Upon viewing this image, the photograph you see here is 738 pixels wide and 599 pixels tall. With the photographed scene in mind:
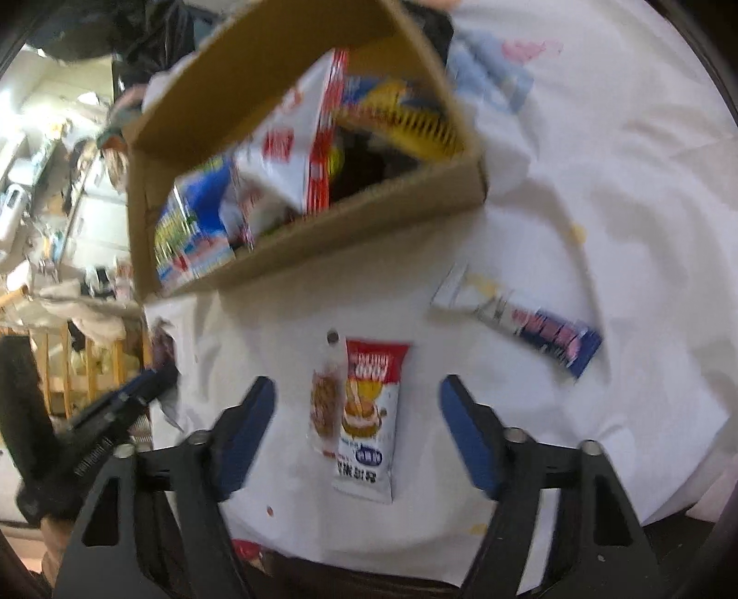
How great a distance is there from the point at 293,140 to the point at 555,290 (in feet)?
0.498

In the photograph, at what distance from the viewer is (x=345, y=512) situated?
0.166 meters

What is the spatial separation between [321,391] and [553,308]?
155 millimetres

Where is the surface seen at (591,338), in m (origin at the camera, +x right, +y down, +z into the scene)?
(0.110, 0.015, 0.100)

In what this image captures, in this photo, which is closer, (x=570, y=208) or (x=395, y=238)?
(x=570, y=208)

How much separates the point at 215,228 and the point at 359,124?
106 mm

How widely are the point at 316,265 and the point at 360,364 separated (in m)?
0.085

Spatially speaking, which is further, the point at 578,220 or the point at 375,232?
the point at 375,232

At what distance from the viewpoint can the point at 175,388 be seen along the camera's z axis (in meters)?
0.174

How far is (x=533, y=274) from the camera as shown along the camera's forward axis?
13.0 cm

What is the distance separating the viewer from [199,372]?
289 millimetres

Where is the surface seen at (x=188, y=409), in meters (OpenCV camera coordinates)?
(-0.218, 0.134, 0.303)

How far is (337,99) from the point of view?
0.116m

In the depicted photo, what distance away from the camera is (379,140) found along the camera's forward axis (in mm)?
118

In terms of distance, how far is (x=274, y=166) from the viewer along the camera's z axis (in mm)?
116

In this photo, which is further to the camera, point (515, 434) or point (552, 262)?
point (552, 262)

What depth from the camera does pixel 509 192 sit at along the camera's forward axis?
140mm

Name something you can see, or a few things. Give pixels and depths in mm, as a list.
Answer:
- red-and-white packet (369, 415): 158 mm
- blue-and-white packet (531, 327): 113 mm
- small brown packet (325, 401): 187 mm
